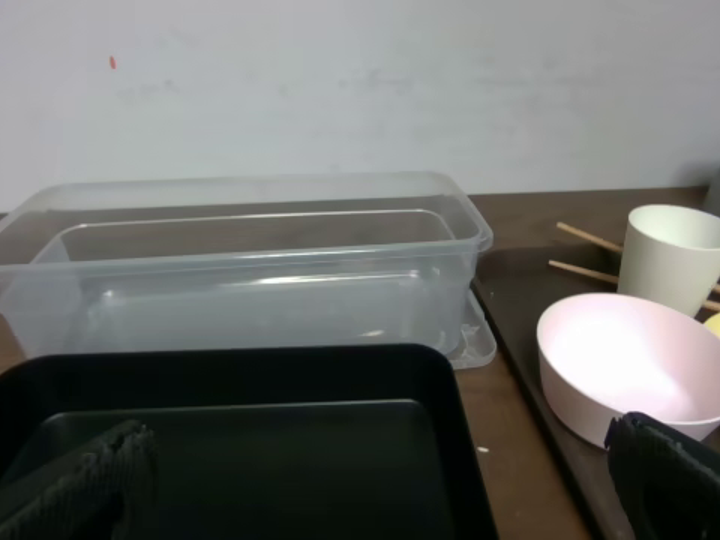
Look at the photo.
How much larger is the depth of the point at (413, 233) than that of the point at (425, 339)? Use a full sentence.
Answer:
The additional distance from the camera to the point at (413, 233), beyond the point at (425, 339), is 3.1in.
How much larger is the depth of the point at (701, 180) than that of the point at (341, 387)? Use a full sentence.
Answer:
The additional distance from the camera to the point at (701, 180), beyond the point at (341, 387), is 12.7in.
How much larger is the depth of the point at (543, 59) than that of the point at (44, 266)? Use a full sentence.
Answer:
The additional distance from the camera to the point at (543, 59), beyond the point at (44, 266), is 10.7in.
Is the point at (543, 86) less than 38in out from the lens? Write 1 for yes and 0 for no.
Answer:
1
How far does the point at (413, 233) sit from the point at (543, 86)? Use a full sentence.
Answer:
The distance of the point at (543, 86) from the point at (413, 233) is about 11.3in.
